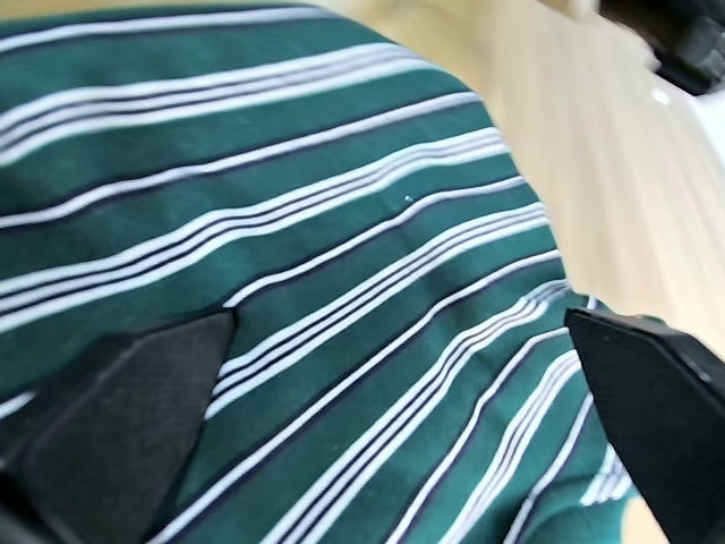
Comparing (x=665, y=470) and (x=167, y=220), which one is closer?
(x=665, y=470)

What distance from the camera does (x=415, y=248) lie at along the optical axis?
14.0cm

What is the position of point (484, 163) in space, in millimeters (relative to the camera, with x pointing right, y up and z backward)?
(61, 68, -184)

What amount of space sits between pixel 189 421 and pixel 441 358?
82 mm

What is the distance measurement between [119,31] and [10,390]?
0.115 metres

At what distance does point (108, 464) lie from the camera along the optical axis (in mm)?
60

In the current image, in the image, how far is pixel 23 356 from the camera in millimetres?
75

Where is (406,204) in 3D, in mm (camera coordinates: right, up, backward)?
(15, 37, -147)

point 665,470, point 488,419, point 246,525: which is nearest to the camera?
point 665,470

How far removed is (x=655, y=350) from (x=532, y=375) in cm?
8.7

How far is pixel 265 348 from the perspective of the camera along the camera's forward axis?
0.326 ft

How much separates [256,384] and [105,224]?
0.195 ft

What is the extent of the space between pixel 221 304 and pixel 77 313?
0.033m

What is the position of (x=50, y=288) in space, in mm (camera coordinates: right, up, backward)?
(-78, 1, -83)

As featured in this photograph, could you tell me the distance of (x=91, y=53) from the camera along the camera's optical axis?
0.106 metres

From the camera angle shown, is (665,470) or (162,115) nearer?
(665,470)

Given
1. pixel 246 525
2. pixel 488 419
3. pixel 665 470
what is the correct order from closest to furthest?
pixel 665 470
pixel 246 525
pixel 488 419

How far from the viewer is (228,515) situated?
8.1 centimetres

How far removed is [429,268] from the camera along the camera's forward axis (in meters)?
0.140

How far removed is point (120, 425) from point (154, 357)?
0.013m

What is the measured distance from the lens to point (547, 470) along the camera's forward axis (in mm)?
128

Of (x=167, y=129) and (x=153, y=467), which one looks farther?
(x=167, y=129)

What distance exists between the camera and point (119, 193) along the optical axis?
9.6cm
